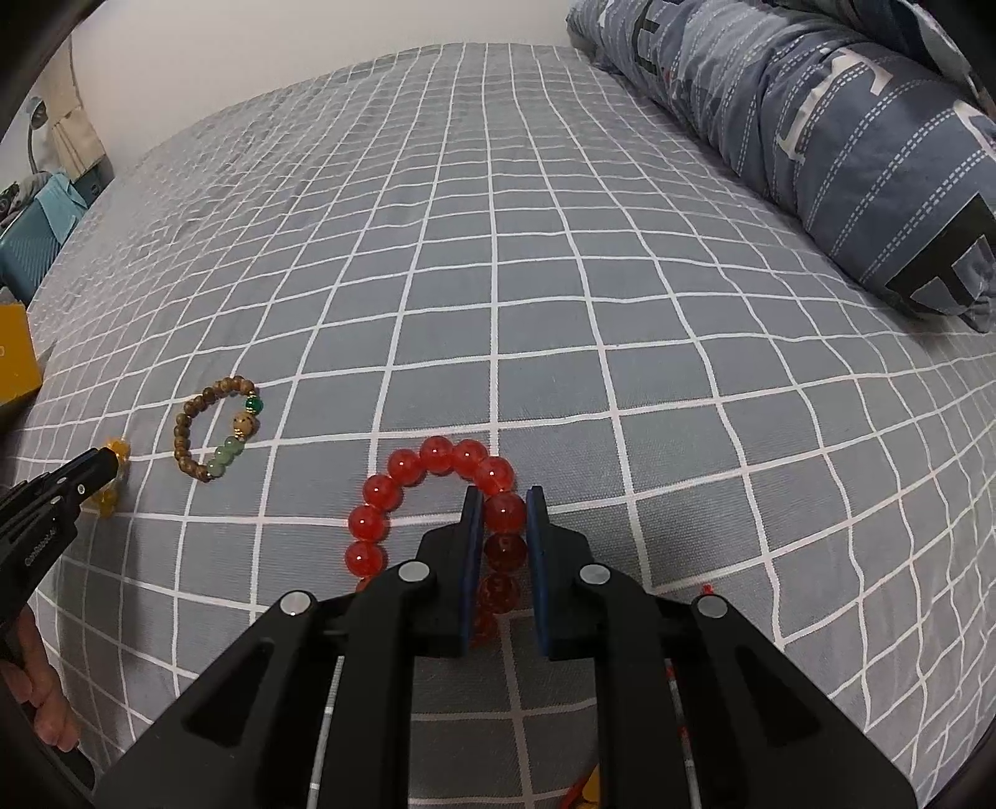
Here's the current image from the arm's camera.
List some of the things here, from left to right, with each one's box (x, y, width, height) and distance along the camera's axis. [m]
1. brown wooden bead bracelet: [174, 375, 89, 107]; 0.148 m
2. red bead bracelet: [345, 436, 182, 210]; 0.118 m

